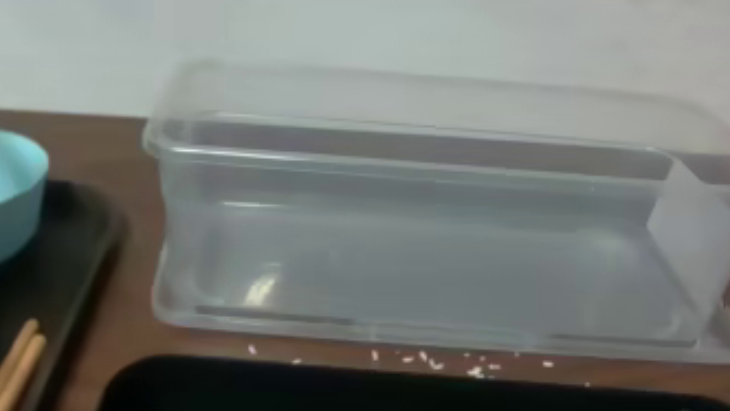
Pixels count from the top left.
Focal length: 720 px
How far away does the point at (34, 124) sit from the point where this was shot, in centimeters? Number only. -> 57.2
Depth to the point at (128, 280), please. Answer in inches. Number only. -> 15.7
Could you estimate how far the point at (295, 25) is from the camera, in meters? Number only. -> 0.579
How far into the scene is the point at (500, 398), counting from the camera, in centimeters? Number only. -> 30.5
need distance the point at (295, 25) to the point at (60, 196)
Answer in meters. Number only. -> 0.235
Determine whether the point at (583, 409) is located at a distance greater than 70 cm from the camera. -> no
